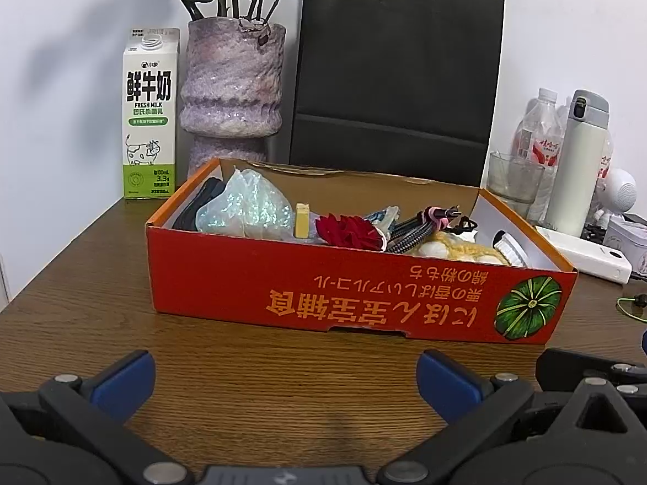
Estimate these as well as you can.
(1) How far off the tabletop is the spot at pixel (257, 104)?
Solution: 5.4 in.
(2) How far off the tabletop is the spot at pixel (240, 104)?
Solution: 5.3 in.
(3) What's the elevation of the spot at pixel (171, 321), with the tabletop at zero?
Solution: 0.0 in.
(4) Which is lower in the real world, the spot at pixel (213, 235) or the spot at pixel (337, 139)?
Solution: The spot at pixel (213, 235).
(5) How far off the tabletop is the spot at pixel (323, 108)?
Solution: 5.4 in.
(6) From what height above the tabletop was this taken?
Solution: 7.0 in.
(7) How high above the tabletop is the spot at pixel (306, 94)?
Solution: 6.0 in.
